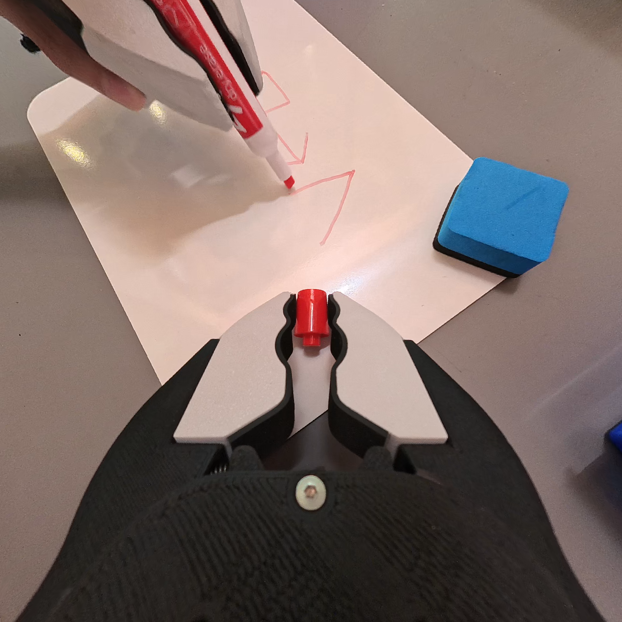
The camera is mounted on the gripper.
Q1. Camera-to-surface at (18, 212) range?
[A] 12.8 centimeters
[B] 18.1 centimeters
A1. B

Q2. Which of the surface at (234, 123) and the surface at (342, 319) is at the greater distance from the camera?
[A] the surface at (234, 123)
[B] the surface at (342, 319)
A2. A

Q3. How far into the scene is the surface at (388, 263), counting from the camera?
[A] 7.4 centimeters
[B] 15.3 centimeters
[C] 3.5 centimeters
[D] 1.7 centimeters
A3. B

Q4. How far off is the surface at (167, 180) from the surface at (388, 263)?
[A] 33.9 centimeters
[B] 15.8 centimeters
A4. B

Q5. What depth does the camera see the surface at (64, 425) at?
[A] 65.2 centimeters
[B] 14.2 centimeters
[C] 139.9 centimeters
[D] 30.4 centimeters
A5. B

